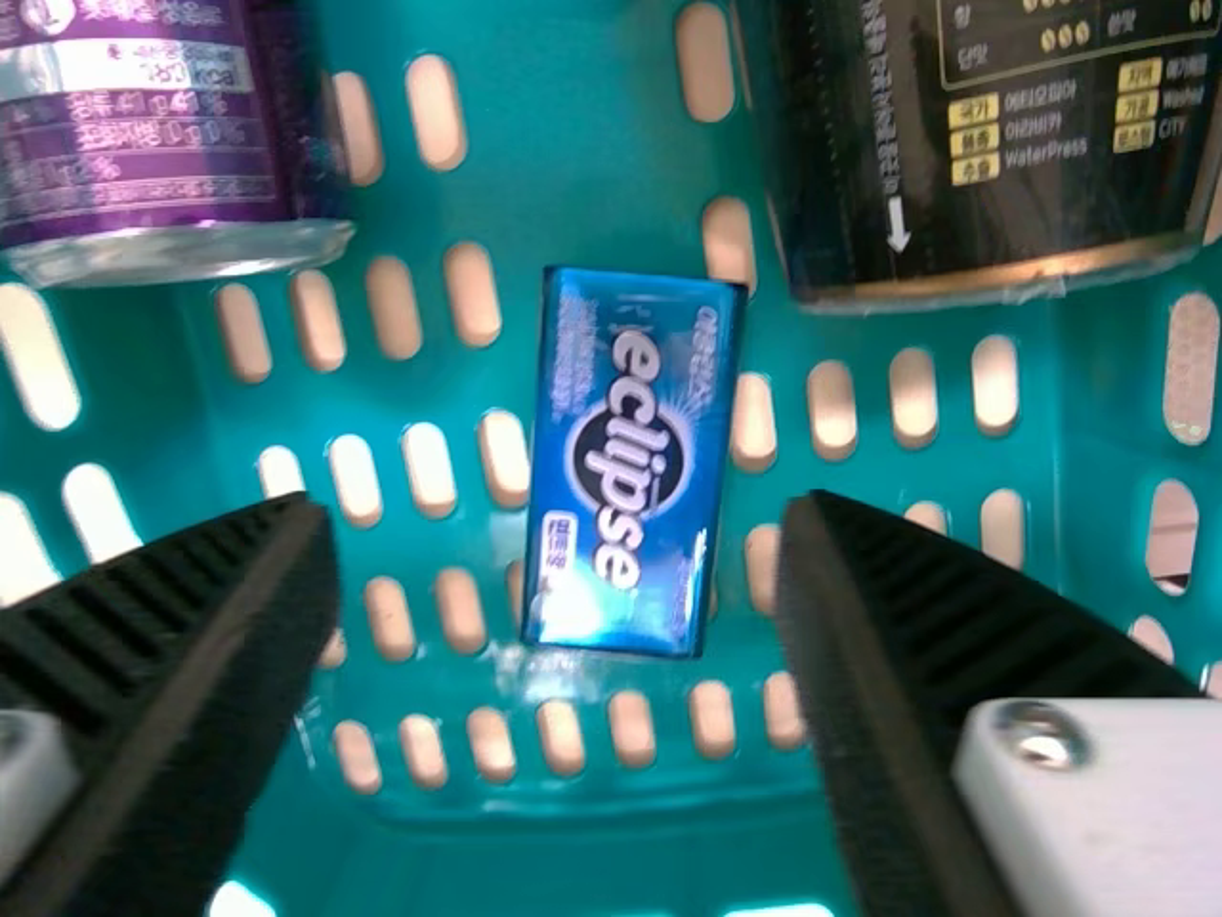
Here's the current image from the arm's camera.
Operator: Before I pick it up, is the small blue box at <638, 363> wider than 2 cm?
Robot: Yes.
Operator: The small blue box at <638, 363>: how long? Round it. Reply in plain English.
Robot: Approximately 8 cm.
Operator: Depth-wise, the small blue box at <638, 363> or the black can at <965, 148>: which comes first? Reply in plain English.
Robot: Should be the black can.
